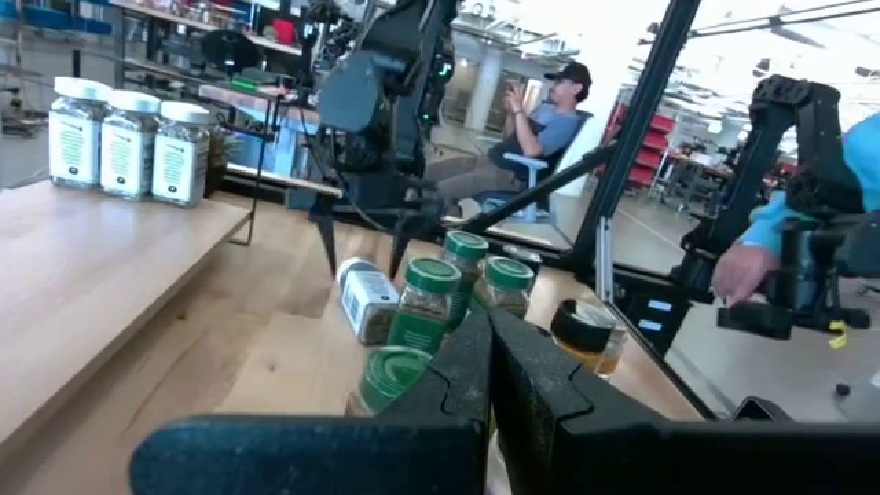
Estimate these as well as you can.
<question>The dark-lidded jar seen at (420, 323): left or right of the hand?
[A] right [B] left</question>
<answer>[B] left</answer>
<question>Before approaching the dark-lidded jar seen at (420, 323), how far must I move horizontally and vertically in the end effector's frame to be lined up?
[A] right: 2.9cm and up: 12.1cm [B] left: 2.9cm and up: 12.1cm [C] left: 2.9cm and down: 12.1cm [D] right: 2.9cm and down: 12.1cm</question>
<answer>[C] left: 2.9cm and down: 12.1cm</answer>
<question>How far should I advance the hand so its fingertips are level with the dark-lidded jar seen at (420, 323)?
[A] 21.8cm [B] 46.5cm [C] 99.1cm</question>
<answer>[A] 21.8cm</answer>
